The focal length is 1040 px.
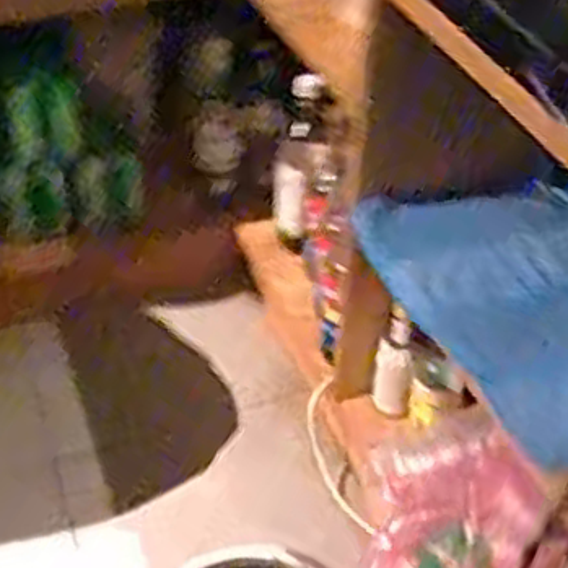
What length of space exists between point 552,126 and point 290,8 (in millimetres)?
674

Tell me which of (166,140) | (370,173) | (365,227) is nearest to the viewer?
(365,227)

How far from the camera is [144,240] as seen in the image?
5.485 ft

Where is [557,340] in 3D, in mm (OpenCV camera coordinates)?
(263, 55, 1001)

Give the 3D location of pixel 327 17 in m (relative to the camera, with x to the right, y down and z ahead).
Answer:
(0.055, -0.334, 1.274)

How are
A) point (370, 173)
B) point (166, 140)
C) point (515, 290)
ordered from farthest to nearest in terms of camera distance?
point (166, 140), point (370, 173), point (515, 290)

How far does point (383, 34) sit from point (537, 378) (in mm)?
455

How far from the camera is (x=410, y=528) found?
1154mm

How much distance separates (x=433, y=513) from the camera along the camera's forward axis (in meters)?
1.145

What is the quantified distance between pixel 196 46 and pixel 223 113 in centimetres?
10.8

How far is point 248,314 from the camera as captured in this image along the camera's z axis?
1570 millimetres

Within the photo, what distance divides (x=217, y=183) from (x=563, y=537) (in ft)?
2.591

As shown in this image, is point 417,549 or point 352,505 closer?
point 417,549

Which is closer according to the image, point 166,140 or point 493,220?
point 493,220

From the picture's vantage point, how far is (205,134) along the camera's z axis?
156.4 cm

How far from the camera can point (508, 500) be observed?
1.081 m

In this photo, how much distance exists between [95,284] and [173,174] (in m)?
0.222

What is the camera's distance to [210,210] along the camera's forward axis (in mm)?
1624

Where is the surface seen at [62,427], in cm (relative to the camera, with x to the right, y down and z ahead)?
(-32.7, 21.0, 156.4)

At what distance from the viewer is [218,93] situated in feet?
4.957

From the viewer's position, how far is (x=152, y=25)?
1500 mm

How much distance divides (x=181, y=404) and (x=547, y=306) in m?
0.730

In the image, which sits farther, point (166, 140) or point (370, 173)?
point (166, 140)
